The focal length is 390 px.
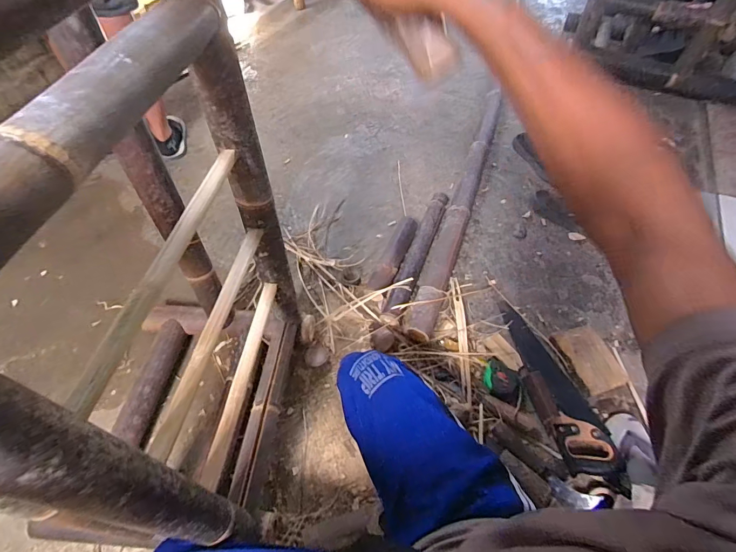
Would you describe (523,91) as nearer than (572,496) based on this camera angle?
Yes

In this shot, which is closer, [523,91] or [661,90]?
[523,91]

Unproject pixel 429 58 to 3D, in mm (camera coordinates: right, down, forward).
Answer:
(52, -183, 329)

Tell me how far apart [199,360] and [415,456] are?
0.36 metres

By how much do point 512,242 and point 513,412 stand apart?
1.729 feet

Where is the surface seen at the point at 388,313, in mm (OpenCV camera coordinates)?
(55, 101, 1057)

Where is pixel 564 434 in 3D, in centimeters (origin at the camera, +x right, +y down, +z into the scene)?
(42.8, 34.6, 85.2)

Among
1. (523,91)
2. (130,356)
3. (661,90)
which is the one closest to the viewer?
(523,91)

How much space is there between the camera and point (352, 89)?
1.73 metres

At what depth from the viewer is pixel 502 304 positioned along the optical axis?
3.548 feet

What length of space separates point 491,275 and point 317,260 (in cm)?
51.4

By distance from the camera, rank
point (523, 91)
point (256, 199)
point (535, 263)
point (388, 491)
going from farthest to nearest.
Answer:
point (535, 263)
point (256, 199)
point (388, 491)
point (523, 91)

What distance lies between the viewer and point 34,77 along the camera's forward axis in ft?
1.16

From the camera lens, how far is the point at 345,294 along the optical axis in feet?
3.62

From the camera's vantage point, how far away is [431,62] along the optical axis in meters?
0.33

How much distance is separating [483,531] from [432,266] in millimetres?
680

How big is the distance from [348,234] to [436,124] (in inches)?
24.48

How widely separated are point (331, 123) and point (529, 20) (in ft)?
4.66

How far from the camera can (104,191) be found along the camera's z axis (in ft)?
4.43

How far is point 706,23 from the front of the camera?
1.30 metres

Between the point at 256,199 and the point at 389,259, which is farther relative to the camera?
the point at 389,259

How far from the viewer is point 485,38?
28.6 cm

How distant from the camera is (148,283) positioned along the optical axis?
42.6 cm
